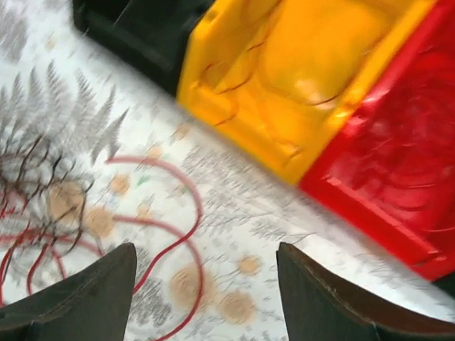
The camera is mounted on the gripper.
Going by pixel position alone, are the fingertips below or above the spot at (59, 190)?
below

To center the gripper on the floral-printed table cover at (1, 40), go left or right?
left

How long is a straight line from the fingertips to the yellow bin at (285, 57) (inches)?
roughly 9.2 inches

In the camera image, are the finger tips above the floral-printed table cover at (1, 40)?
no

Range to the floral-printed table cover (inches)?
roughly 14.3 inches

